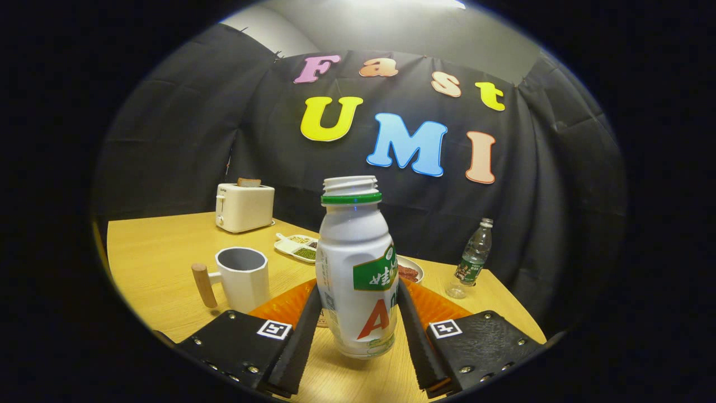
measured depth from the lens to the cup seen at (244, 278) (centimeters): 19.4
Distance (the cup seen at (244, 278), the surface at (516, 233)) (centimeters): 101.6
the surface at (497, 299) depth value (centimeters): 33.6
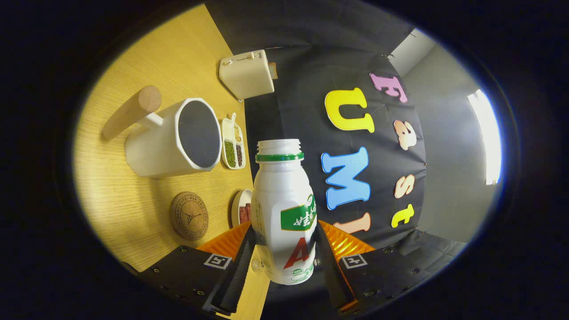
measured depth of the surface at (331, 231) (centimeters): 11.3
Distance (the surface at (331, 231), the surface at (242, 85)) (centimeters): 67.9
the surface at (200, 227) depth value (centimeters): 21.4
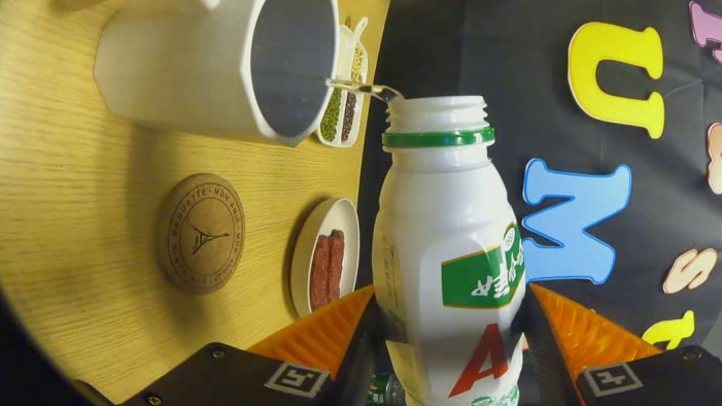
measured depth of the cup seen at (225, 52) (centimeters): 10.5
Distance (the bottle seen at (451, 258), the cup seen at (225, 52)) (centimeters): 11.2
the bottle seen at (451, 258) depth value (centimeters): 10.0
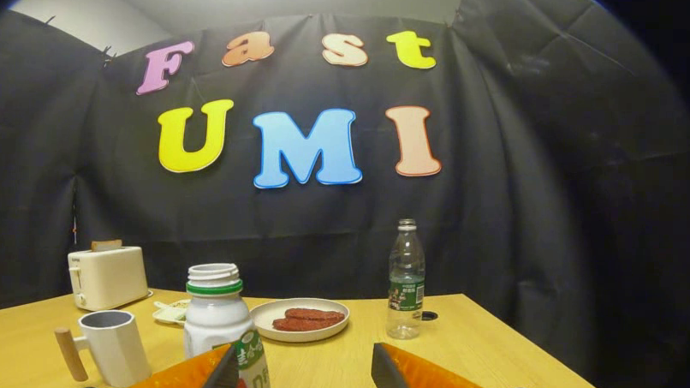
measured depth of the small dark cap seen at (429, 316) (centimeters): 52.6
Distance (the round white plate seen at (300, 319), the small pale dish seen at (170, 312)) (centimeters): 32.6
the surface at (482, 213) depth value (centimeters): 89.5
